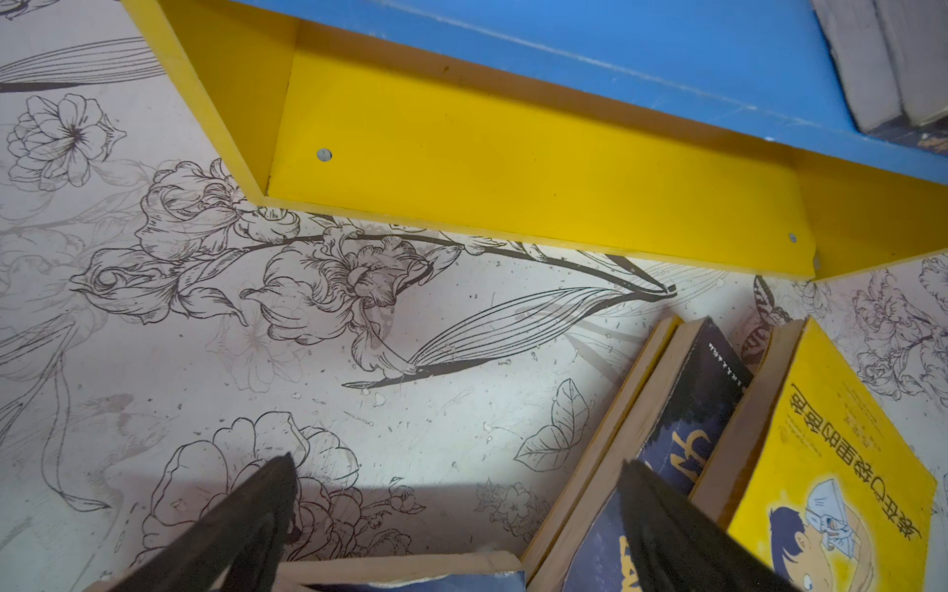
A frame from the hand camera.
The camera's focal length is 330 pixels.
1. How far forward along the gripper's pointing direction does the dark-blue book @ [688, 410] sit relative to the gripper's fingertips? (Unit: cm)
9.4
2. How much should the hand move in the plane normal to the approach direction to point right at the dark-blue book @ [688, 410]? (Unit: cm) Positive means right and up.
(15.0, -7.2)
